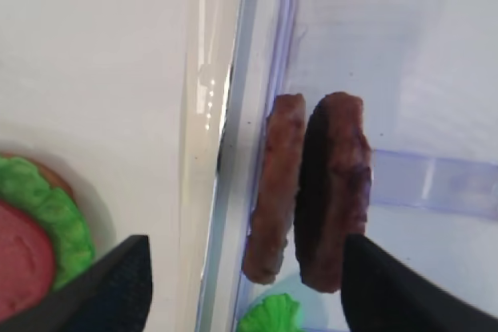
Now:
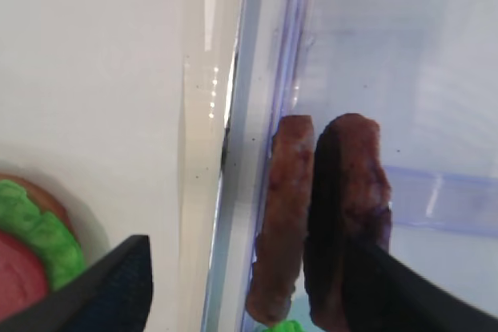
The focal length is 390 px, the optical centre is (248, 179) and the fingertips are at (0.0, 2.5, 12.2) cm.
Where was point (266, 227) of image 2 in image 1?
[262, 186]
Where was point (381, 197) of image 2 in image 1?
[363, 158]
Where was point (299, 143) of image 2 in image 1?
[292, 113]
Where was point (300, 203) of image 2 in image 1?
[292, 162]
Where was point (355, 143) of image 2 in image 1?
[341, 114]
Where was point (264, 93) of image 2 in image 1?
[260, 79]
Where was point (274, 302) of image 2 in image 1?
[269, 254]
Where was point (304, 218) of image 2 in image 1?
[296, 175]
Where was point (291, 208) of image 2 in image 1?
[284, 167]
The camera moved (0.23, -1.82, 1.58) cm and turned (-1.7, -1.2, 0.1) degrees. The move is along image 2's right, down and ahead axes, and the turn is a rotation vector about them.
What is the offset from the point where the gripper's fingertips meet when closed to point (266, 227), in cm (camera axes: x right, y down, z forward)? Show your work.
Same point in image 1: (262, 186)
Lens distortion: small
Corrected for the turn = (262, 186) rotated by (1.7, 1.2, -0.1) degrees = (270, 174)
Disparity in y = 174 - 227 = -53 px
Pixels from centre = 174 - 179 = -5 px
Depth = (focal length * move down - pixels from centre * move ahead) / disparity = (390 * (-1.82) - (-5) * 1.58) / (-53) = (-709.8 - (-7.9)) / (-53) = -701.9 / (-53) = 13.2 cm
Right of the camera = (x - centre x) * depth / focal length = (266 - 248) * 13.2 / 390 = 0.6 cm
Down from the camera = (y - centre y) * depth / focal length = (227 - 179) * 13.2 / 390 = 1.6 cm
From the fingertips = (right, down, depth) - fingertips = (0.6, 1.6, 13.2) - (0.0, 2.5, 12.2) = (0.6, -0.9, 1.0) cm
Is that point where the fingertips would close? maybe
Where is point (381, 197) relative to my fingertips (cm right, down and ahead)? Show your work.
Same point in image 1: (363, 158)
Lens distortion: small
Corrected for the turn = (363, 158) rotated by (1.7, 1.2, -0.1) degrees = (372, 146)
Disparity in y = 146 - 197 = -51 px
Pixels from centre = 146 - 179 = -33 px
Depth = (focal length * move down - pixels from centre * move ahead) / disparity = (390 * (-1.82) - (-33) * 1.58) / (-51) = (-709.8 - (-52.14)) / (-51) = -657.66 / (-51) = 12.9 cm
Right of the camera = (x - centre x) * depth / focal length = (381 - 248) * 12.9 / 390 = 4.4 cm
Down from the camera = (y - centre y) * depth / focal length = (197 - 179) * 12.9 / 390 = 0.6 cm
From the fingertips = (right, down, depth) - fingertips = (4.4, 0.6, 12.9) - (0.0, 2.5, 12.2) = (4.4, -1.9, 0.7) cm
Is that point where the fingertips would close? maybe
